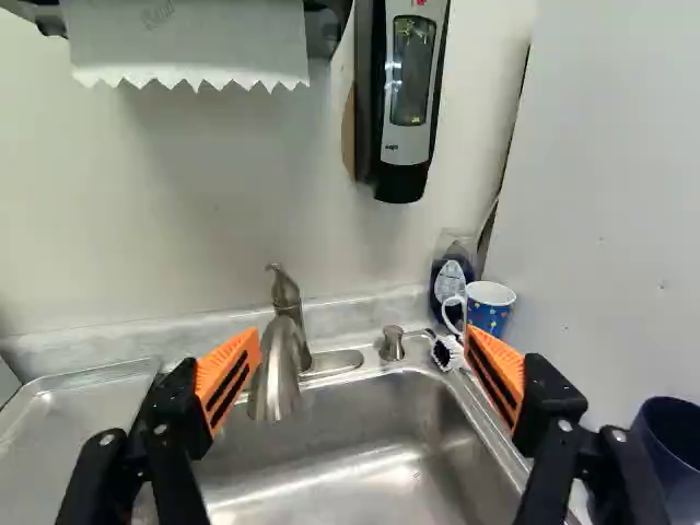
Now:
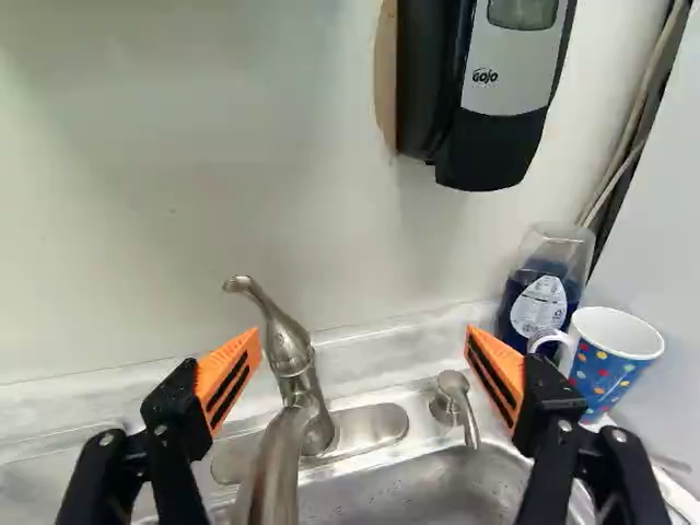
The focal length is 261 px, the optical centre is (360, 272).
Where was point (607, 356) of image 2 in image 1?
[480, 305]
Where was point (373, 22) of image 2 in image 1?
[340, 111]
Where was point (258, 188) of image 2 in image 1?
[271, 198]
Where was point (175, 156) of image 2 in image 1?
[224, 177]
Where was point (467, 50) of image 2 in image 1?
[381, 135]
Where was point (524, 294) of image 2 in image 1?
[440, 274]
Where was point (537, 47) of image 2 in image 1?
[417, 133]
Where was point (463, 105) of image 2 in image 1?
[382, 160]
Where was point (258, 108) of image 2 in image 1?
[275, 153]
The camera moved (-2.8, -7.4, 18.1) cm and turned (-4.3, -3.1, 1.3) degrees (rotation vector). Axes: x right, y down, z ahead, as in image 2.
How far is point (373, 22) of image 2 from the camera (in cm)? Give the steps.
In image 1: (340, 111)
Lens distortion: small
With the camera's turn undone = (340, 111) rotated by (4.3, 3.1, -1.3) degrees = (349, 84)
Shift in y = 84 - 22 = 62 px
Pixels from centre = 84 - 272 = -188 px
Depth = (focal length * move down - pixels from centre * move ahead) / shift = (261 * (-7.4) - (-188) * 18.1) / 62 = (-1931.4 - (-3402.8)) / 62 = 1471.4 / 62 = 23.7 cm
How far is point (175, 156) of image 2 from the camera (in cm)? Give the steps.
In image 1: (224, 177)
Lens distortion: small
With the camera's turn undone = (224, 177) rotated by (4.3, 3.1, -1.3) degrees = (235, 160)
Shift in x = 235 - 175 = 60 px
Pixels from centre = 235 - 360 = -125 px
Depth = (focal length * move right - pixels from centre * move ahead) / shift = (261 * (-2.8) - (-125) * 18.1) / 60 = (-730.8 - (-2262.5)) / 60 = 1531.7 / 60 = 25.5 cm
